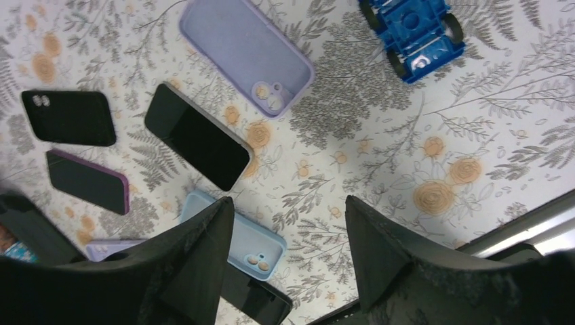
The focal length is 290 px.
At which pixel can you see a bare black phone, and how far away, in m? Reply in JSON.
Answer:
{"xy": [196, 135], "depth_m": 0.361}

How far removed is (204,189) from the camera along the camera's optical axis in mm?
396

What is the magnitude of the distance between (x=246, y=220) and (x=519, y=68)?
12.93 inches

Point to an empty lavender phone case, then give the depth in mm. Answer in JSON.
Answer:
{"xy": [247, 55], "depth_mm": 313}

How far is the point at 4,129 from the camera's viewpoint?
0.47 metres

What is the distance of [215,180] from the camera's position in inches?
14.82

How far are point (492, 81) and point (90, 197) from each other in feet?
1.79

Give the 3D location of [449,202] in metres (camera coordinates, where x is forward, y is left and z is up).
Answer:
(0.305, -0.166, -0.039)

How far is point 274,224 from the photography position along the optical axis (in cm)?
38.1

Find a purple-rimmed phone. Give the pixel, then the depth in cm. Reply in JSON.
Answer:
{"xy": [87, 181], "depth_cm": 44.6}

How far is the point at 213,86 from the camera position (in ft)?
1.11

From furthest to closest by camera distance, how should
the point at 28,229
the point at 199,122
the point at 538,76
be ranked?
1. the point at 28,229
2. the point at 199,122
3. the point at 538,76

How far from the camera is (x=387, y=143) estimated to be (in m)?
0.30

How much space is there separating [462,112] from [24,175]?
664mm

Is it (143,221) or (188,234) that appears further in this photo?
(143,221)

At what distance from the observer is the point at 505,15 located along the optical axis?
0.781 feet

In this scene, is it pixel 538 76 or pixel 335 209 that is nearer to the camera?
pixel 538 76

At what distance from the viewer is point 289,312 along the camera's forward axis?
420mm

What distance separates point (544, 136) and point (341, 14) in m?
0.21

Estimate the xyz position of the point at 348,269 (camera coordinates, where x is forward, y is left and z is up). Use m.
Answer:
(0.371, -0.074, -0.131)
